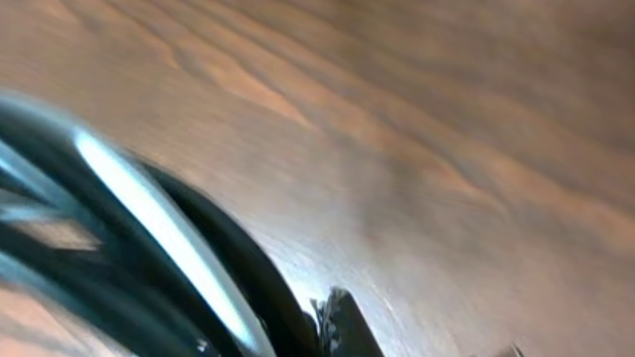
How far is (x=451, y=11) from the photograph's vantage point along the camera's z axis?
0.26 metres

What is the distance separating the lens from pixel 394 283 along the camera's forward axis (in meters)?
0.25

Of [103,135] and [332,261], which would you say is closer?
[332,261]

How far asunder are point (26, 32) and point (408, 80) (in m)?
0.27

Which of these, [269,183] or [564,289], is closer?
[564,289]

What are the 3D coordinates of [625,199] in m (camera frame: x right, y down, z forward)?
(0.134, 0.009, 0.226)

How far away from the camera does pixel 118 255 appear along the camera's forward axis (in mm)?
72

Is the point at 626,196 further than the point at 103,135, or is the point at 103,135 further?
the point at 103,135

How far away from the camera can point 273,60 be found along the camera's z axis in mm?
279

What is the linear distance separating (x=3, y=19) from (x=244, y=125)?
217mm

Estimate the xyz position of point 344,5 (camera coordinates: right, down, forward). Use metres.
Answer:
(0.014, -0.095, 0.272)

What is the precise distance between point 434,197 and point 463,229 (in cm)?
2.0

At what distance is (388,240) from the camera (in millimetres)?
252

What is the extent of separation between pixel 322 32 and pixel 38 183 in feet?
0.73

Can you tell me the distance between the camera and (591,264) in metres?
0.23

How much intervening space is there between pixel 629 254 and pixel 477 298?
6.6cm

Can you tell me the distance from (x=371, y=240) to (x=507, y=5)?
13.4 centimetres

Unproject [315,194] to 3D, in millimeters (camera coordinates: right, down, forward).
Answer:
(-2, 8, 265)

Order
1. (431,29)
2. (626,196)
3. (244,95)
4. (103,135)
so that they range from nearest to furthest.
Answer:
(626,196), (431,29), (244,95), (103,135)

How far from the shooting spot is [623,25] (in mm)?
233

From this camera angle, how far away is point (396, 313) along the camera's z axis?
247 millimetres

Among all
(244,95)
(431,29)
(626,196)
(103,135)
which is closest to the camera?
(626,196)

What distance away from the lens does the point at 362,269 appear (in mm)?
254
